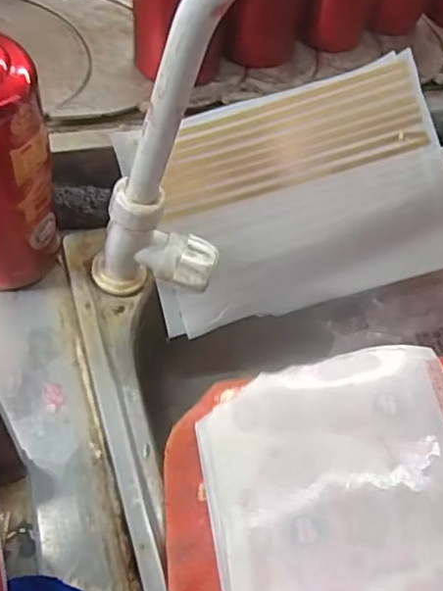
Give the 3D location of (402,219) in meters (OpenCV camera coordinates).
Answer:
(0.152, -0.064, 0.499)

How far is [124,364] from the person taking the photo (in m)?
0.438

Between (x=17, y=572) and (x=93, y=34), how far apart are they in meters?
0.467

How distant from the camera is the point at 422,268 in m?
0.513

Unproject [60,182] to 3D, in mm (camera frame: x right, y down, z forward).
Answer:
(-131, -92, 500)

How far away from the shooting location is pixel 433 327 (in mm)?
549

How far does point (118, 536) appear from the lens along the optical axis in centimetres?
37.5

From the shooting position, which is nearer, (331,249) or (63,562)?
(63,562)

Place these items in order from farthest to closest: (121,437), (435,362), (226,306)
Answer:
(226,306)
(435,362)
(121,437)

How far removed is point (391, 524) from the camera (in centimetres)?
37.7

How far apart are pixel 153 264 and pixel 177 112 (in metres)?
0.128

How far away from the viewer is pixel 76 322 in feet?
1.488

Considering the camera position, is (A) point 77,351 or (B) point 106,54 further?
(B) point 106,54

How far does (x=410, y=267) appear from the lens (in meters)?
0.513

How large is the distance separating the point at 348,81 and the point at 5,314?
0.325 metres

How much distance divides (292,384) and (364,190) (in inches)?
7.00

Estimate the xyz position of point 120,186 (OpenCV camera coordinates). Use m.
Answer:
(-0.066, -0.071, 0.399)

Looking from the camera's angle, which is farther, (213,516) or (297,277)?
(297,277)

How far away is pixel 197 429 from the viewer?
0.411m

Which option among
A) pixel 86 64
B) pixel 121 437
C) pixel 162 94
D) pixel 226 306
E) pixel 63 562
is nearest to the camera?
pixel 162 94

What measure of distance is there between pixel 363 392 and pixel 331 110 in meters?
0.232

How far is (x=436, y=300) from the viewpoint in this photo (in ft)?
1.772

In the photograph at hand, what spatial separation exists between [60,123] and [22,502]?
31.1 centimetres
